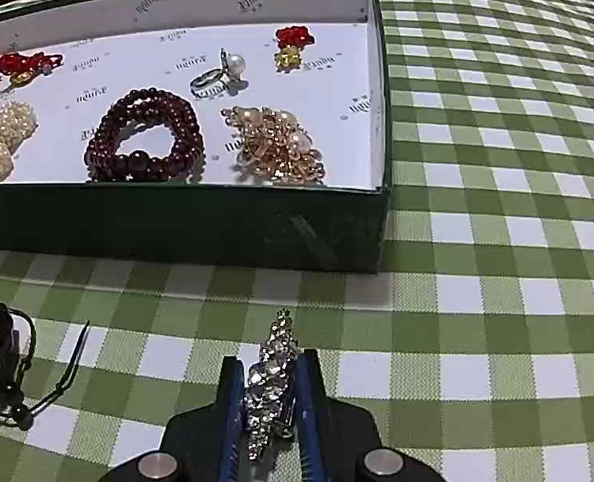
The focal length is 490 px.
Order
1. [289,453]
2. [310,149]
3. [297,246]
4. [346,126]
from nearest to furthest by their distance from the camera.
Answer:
[289,453]
[297,246]
[310,149]
[346,126]

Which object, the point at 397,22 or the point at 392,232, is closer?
the point at 392,232

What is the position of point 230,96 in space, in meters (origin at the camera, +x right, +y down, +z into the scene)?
(-0.032, -0.071, 0.231)

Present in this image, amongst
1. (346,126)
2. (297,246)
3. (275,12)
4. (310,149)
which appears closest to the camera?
(297,246)

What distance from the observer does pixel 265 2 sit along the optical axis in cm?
28.9

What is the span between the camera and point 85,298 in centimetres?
15.3

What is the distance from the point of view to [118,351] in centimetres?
13.9

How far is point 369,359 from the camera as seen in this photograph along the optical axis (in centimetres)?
13.4

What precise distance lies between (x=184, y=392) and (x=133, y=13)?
27.6cm

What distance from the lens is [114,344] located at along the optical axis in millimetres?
141

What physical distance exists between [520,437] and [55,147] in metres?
0.229

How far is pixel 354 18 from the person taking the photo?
288 millimetres

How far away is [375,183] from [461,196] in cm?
3.5

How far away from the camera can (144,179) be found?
0.582 ft

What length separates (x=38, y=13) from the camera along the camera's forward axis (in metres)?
0.300

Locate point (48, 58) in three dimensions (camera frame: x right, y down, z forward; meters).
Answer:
(-0.166, -0.126, 0.282)

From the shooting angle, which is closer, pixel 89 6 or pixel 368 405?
pixel 368 405

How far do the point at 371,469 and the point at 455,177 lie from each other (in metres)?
0.136

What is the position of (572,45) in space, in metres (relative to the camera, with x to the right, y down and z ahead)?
(0.193, -0.136, 0.279)

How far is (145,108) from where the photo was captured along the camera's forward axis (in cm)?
21.7

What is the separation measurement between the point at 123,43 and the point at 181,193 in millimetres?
218

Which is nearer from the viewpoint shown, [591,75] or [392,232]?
[392,232]

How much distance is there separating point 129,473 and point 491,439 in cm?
9.2
